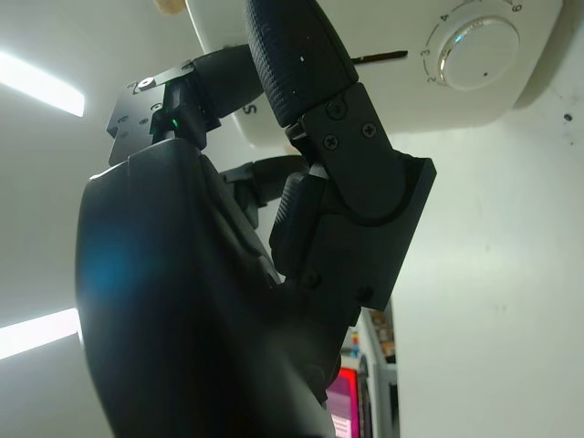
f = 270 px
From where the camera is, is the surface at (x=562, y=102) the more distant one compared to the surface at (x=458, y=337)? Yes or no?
no
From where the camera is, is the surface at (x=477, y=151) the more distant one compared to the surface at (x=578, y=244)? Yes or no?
yes
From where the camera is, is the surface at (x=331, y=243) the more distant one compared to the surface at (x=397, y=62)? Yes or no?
no
